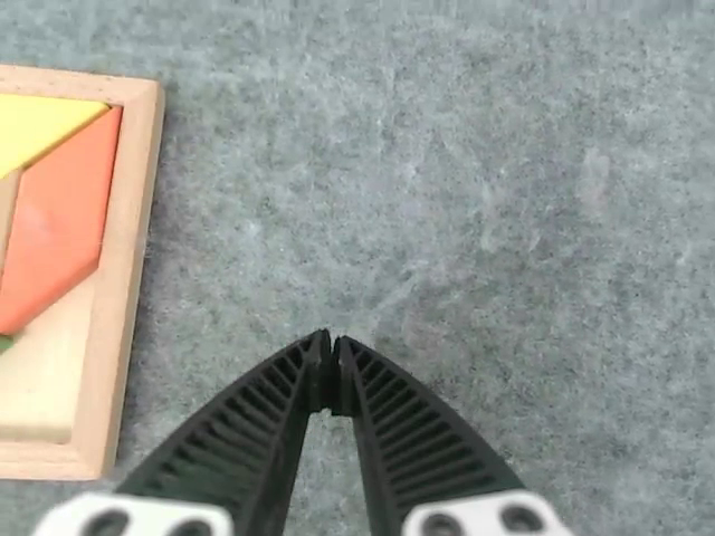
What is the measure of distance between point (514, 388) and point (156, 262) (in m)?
0.125

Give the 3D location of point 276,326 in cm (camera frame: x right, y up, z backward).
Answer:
(-2.5, -2.1, -16.5)

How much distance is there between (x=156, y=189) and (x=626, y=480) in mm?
183

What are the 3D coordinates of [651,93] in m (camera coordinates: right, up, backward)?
(0.116, 0.065, -0.198)

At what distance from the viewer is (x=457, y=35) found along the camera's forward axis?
0.642 feet

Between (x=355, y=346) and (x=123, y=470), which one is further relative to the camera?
(x=123, y=470)

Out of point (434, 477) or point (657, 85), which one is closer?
point (434, 477)

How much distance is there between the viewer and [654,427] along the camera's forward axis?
6.74 inches

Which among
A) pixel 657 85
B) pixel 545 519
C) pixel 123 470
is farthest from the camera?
pixel 657 85

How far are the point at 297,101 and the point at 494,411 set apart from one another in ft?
0.416

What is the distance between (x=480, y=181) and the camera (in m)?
0.183

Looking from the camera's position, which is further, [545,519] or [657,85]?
[657,85]

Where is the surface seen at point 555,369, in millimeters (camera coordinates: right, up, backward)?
(69, -36, -172)

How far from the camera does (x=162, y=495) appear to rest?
0.252 feet

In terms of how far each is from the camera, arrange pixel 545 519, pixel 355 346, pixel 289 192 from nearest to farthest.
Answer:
1. pixel 545 519
2. pixel 355 346
3. pixel 289 192

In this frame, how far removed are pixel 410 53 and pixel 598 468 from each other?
160 millimetres

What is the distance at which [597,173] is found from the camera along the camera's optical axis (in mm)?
188

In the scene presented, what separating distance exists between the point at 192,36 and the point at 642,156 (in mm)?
171

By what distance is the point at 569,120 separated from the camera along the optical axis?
19.2cm

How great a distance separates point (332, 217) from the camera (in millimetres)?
175

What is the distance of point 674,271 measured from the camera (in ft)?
0.601

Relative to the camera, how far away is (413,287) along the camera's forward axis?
172 millimetres

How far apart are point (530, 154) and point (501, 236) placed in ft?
0.111
